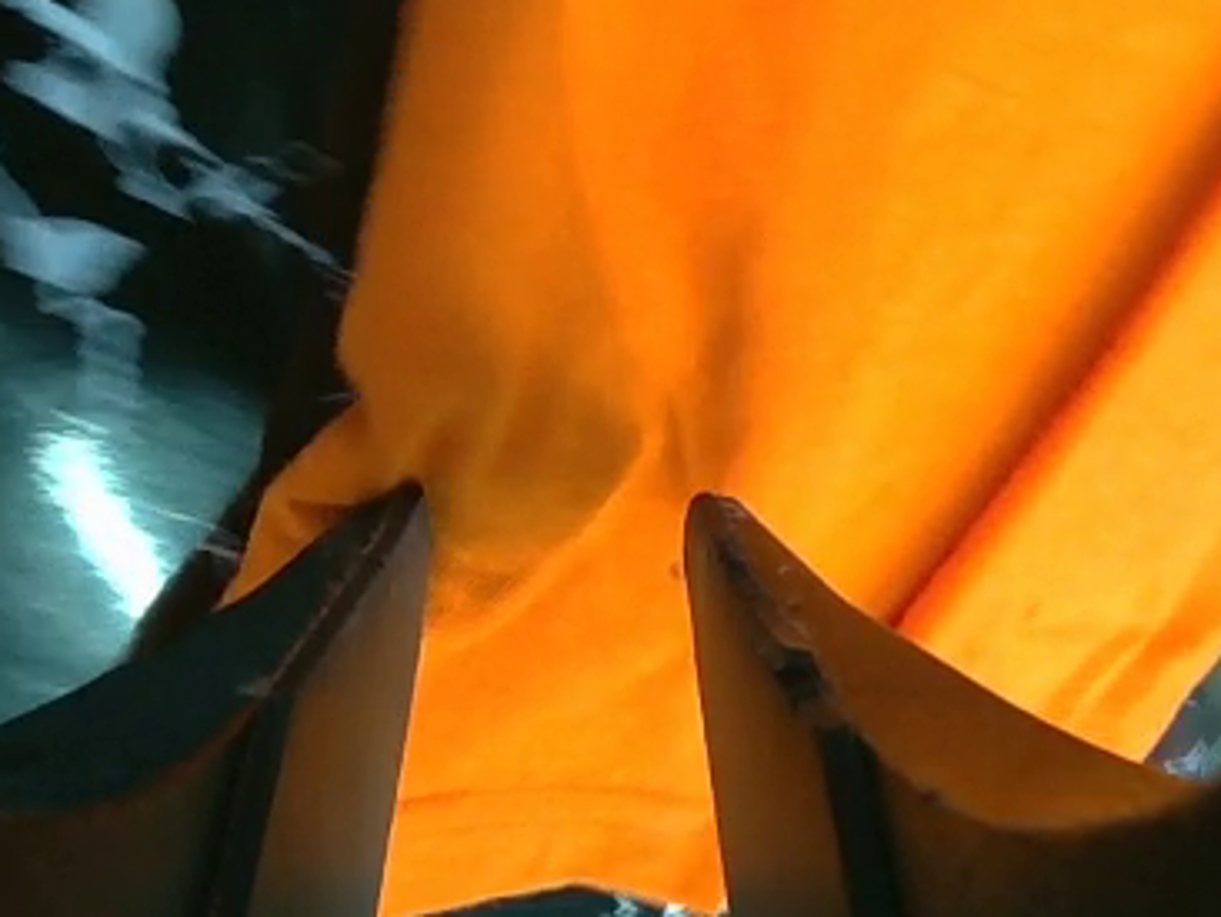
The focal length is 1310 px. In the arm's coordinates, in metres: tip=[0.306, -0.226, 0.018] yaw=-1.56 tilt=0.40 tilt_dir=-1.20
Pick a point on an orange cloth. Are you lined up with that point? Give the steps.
Orange cloth: at (1012, 95)
Going straight down, the gripper lands at: (538, 503)
Gap right in the picture ≈ 0.055 m
Gap up in the picture ≈ 0.041 m
Picture right, in the arm's axes = (cos(yaw), sin(yaw)) = (cos(-1.56), sin(-1.56)) = (0.011, -1.000)
Picture up, in the arm's axes = (-sin(yaw), cos(yaw)) = (1.000, 0.011)
Move = gap right × picture right + gap up × picture up = 0.055 × (0.011, -1.000) + 0.041 × (1.000, 0.011) = (0.042, -0.055) m
Goal = tip + move = (0.306, -0.226) + (0.042, -0.055) = (0.348, -0.281) m
Length of the move = √(0.042² + (-0.055)²) = 0.069 m
Lined up (within 0.02 m)? 0.069 ≥ 0.02, so no
